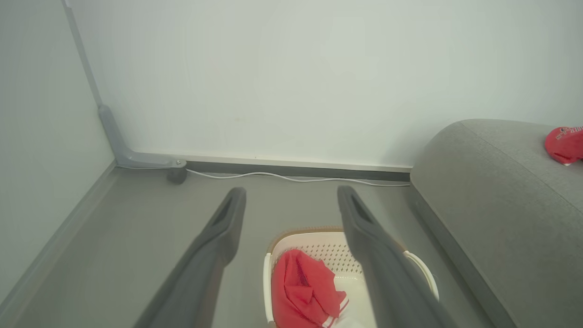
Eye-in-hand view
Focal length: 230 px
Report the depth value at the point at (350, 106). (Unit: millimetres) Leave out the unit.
744
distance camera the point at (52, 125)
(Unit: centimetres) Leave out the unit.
49.6
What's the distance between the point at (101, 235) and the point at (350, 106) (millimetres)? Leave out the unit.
802
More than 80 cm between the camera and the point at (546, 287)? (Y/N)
N
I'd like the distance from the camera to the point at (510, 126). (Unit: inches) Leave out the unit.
22.7
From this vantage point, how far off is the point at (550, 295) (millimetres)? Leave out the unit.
343
